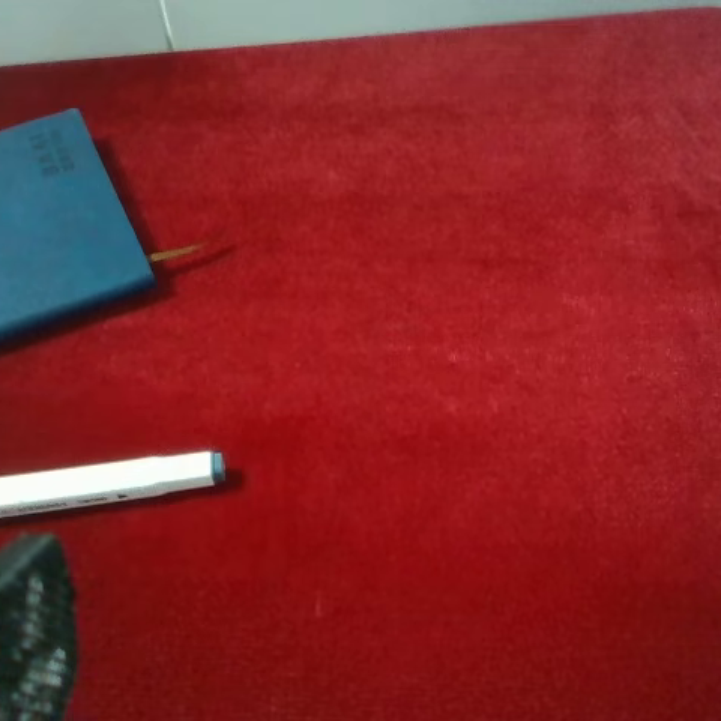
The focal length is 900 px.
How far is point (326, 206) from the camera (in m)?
0.545
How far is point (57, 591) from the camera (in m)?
0.116
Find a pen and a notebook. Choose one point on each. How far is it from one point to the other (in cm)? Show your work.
Pen: pixel (3, 496), depth ≈ 40.2 cm
Notebook: pixel (20, 239), depth ≈ 50.4 cm
Difference in the image plane ≈ 13.2 cm
Depth difference = 50.4 − 40.2 = 10.2 cm
Distance = √(difference in the image plane² + depth difference²) = √(13.2² + 10.2²) = 16.7 cm
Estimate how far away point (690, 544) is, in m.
0.396
